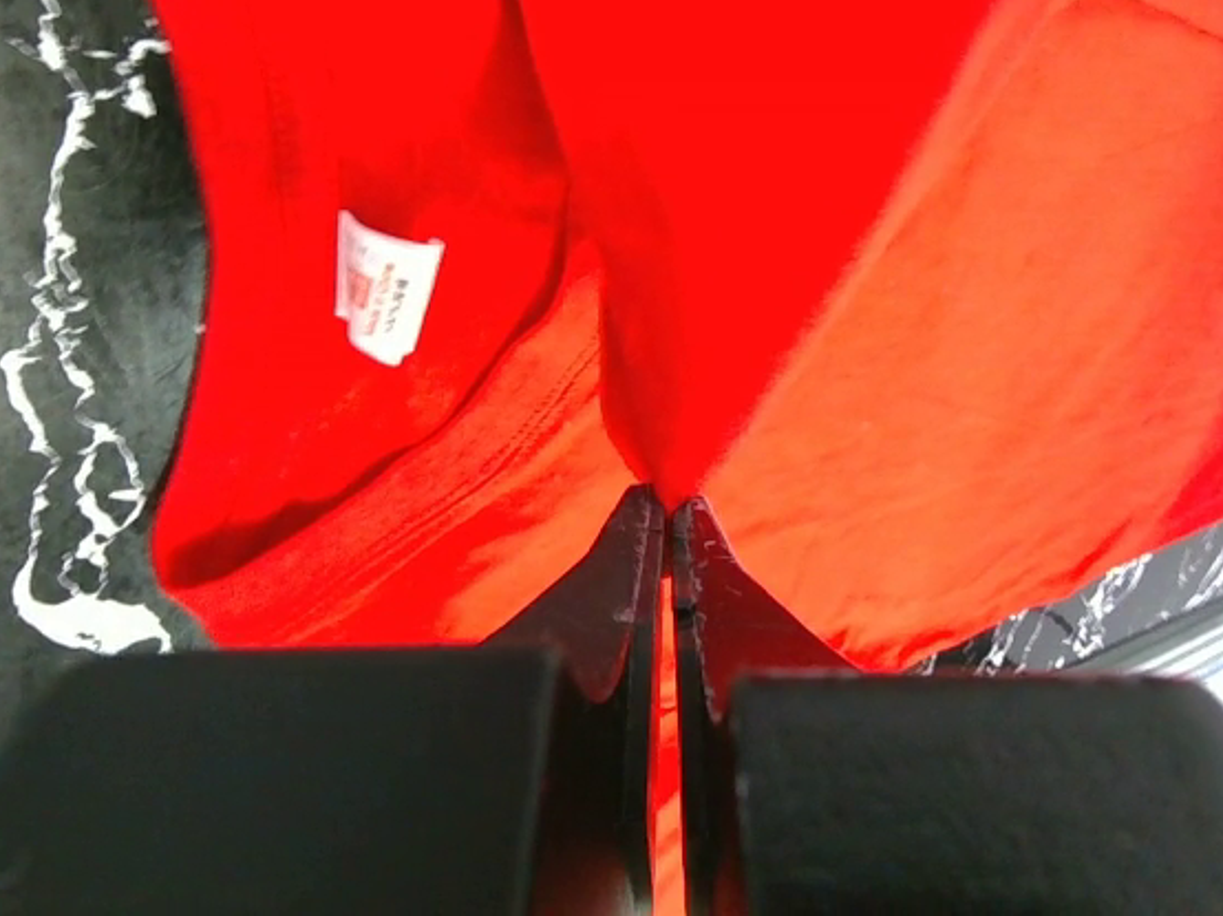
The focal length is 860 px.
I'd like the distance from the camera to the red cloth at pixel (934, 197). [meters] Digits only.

0.281

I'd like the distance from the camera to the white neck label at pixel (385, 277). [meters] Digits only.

0.178

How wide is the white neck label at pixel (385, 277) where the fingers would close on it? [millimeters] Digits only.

20

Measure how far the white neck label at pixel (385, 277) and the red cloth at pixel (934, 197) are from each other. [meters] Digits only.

0.181

